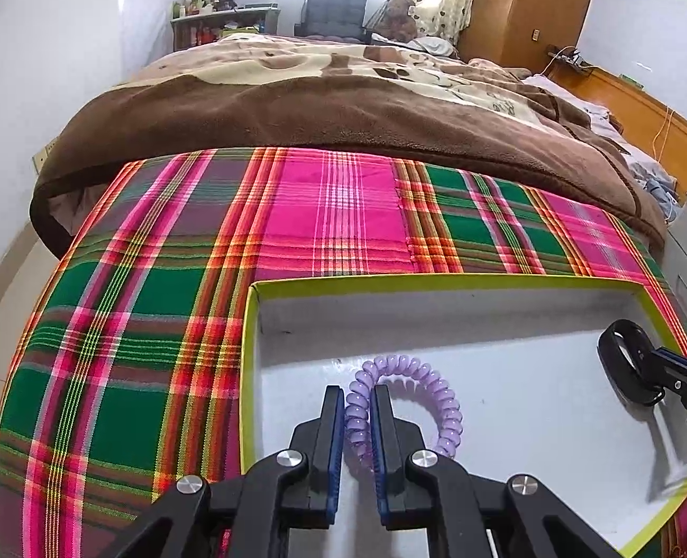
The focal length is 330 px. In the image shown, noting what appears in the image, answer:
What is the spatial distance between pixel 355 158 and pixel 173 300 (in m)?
0.200

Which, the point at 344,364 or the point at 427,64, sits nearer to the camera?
the point at 344,364

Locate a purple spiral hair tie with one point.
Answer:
(438, 396)

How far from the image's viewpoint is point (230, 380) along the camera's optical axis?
0.438ft

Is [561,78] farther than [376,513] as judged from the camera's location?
Yes

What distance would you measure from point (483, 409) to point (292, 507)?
0.105 m

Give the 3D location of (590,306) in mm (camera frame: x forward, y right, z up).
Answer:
(175, 168, -14)

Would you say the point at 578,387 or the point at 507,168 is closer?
the point at 578,387

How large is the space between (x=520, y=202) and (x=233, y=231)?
10.17 inches

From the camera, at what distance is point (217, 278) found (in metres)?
0.173

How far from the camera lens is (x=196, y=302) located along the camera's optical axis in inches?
6.29

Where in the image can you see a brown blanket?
(337, 100)

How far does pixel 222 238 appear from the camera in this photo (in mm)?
196

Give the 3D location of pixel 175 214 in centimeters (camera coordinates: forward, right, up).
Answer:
(20.6, -11.9, 4.8)

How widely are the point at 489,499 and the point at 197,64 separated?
92.2 cm

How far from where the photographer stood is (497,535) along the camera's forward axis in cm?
5.4

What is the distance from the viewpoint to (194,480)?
0.064m

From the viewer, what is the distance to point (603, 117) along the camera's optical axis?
3.501 feet

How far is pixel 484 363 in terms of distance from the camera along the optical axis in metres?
0.150
